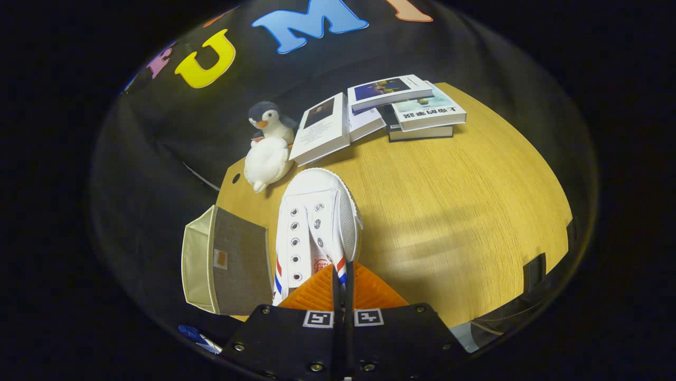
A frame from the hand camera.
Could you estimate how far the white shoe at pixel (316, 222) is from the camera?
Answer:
157 millimeters or so.
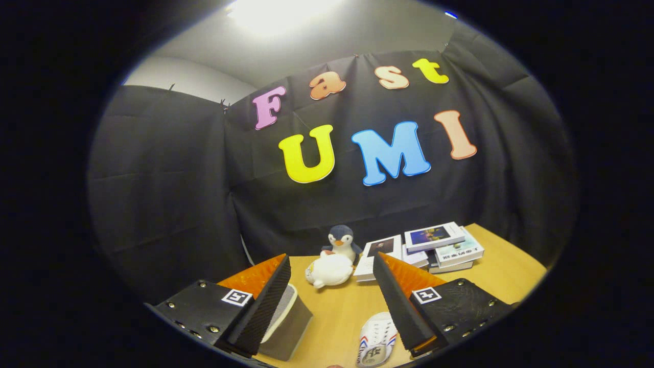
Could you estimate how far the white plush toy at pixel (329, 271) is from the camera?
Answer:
527 millimeters or so.
